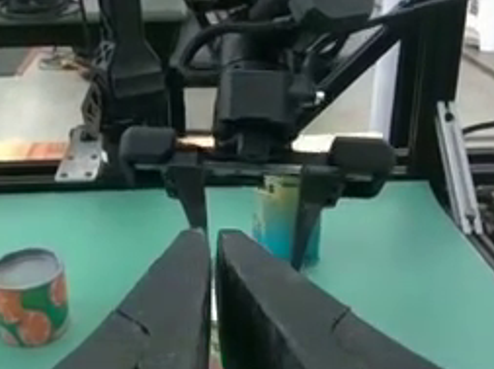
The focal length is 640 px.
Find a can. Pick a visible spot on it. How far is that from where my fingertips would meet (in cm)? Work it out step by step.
Where the fingertips would meet: pixel (212, 257), depth ≈ 11.0 cm
Can: pixel (28, 274), depth ≈ 51.9 cm
Ahead = object depth - fingertip depth = 51.9 - 11.0 = 40.9 cm
Right of the fingertips ≈ -11.3 cm
Down from the fingertips ≈ 8.6 cm
Distance = √(ahead² + right² + down²) = √(40.9² + (-11.3)² + 8.6²) = 43.3 cm
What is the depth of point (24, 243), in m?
0.677
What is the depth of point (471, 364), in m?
0.483
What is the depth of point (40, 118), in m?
3.551
